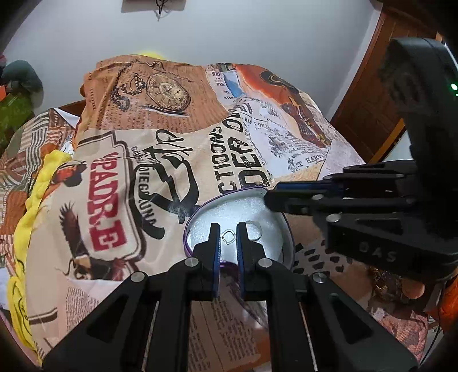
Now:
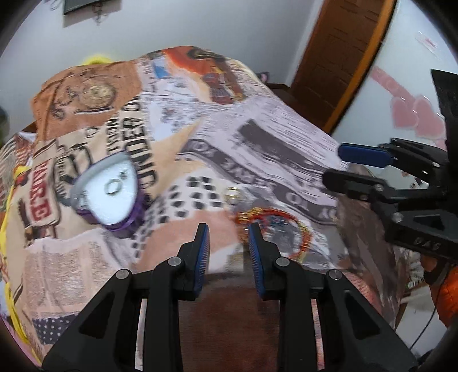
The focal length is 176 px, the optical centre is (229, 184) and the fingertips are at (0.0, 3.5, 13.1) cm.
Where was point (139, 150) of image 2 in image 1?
[258, 184]
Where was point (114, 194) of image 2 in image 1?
[255, 241]
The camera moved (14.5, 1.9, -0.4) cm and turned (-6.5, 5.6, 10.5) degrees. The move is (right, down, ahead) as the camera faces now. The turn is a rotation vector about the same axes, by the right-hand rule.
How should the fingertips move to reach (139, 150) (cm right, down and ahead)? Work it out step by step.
Same point in image 1: (258, 184)
Lens distortion: too large to triangulate
Estimated depth ≈ 23.3 cm
Right of the camera ≈ -13.4 cm
Down from the camera ≈ -5.0 cm
Offset = (right, down, depth) − fingertips = (-13.4, -5.0, 23.3) − (0.0, 3.5, 13.1) = (-13.4, -8.5, 10.2) cm
If I closed now, would that point be between the fingertips? no
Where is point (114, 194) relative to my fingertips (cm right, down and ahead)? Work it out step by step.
Same point in image 1: (255, 241)
Lens distortion: too large to triangulate
Estimated depth ≈ 16.7 cm
Right of the camera ≈ -12.9 cm
Down from the camera ≈ 1.2 cm
Offset = (right, down, depth) − fingertips = (-12.9, 1.2, 16.7) − (0.0, 3.5, 13.1) = (-12.9, -2.3, 3.6) cm
If I closed now, would that point be between the fingertips? no
